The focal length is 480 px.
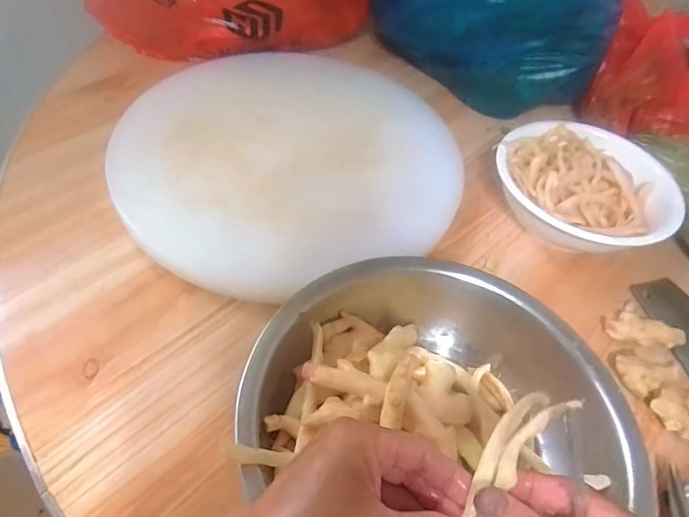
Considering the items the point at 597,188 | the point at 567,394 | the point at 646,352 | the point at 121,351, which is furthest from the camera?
the point at 597,188

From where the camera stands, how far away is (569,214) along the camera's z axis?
0.526 m

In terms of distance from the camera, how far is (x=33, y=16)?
0.649m

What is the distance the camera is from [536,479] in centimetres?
26.6

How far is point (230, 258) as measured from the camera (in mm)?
499

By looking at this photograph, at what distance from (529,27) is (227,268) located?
1.458ft

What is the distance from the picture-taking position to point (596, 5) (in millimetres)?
567

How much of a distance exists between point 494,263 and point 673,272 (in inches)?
7.85

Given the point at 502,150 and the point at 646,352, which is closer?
the point at 646,352

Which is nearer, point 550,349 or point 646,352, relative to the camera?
point 550,349

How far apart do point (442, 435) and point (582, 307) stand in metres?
0.258

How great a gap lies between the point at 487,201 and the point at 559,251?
99 mm

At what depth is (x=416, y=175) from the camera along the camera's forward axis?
576 mm

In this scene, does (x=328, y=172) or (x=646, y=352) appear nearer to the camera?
(x=646, y=352)

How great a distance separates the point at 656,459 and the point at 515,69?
46.8cm

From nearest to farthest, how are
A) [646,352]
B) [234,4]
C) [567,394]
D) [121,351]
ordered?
1. [567,394]
2. [121,351]
3. [646,352]
4. [234,4]

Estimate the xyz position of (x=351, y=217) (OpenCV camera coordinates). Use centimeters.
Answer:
(0.7, -4.7, 54.7)

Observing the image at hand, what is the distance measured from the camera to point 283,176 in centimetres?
56.4

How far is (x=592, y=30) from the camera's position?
0.589 meters

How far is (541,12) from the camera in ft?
1.806

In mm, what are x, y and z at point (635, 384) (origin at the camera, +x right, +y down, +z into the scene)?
(263, 114, 458)

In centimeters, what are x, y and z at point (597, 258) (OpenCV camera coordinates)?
(28.1, 0.0, 56.1)

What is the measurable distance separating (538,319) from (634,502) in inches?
5.42
